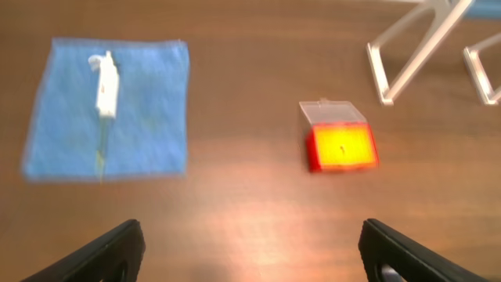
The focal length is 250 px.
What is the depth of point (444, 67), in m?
0.687
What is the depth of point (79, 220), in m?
0.454
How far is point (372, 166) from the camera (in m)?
0.562
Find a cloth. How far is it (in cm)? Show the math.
Location: (146, 129)
Edges: (35, 108), (185, 112)
Span in pixels = √((185 - 35)² + (112 - 108)²) = 150 px
Real span ≈ 29.8 cm
Depth = focal length × real span / span in pixels = 250 × 29.8 / 150 = 49.7 cm
